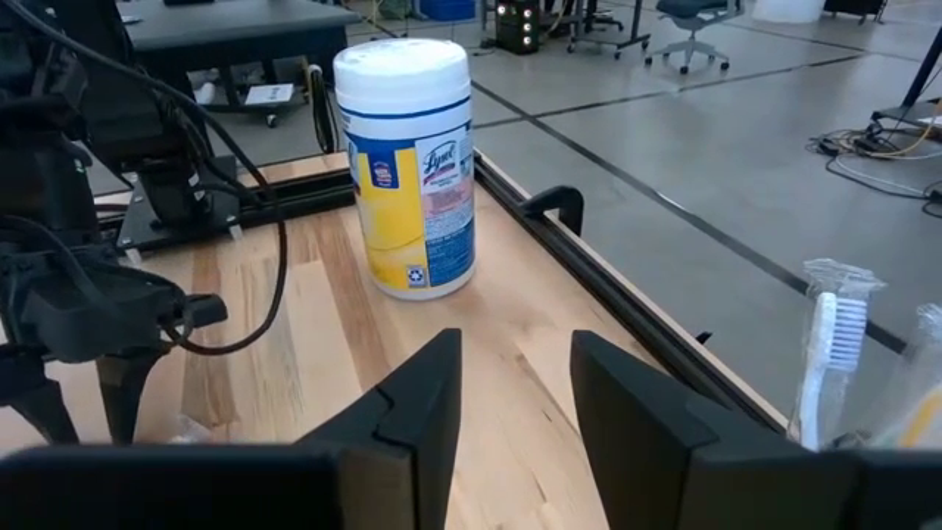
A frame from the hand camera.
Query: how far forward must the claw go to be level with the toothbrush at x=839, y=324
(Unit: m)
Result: 0.07
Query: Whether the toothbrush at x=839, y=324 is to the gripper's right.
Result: yes
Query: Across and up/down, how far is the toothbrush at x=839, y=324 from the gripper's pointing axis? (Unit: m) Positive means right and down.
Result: (0.13, 0.03)
